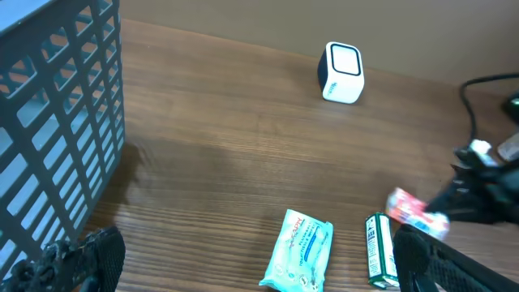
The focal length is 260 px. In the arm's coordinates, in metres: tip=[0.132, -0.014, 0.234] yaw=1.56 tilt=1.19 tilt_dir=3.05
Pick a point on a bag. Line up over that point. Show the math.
Bag: at (294, 274)
Where the gripper would land: below the image
Offset right in the image ≈ 0.091 m
Offset up in the image ≈ 0.053 m
Image right, in the arm's axes = (cos(yaw), sin(yaw)) = (cos(1.56), sin(1.56)) = (0.011, 1.000)
Image up, in the arm's axes = (-sin(yaw), cos(yaw)) = (-1.000, 0.011)
Move = offset right × image right + offset up × image up = 0.091 × (0.011, 1.000) + 0.053 × (-1.000, 0.011) = (-0.052, 0.092) m
Goal = tip + move = (0.132, -0.014) + (-0.052, 0.092) = (0.080, 0.078) m
Distance to move = √((-0.052)² + 0.092²) = 0.106 m
Already lined up (within 0.02 m)? 0.106 ≥ 0.02, so no
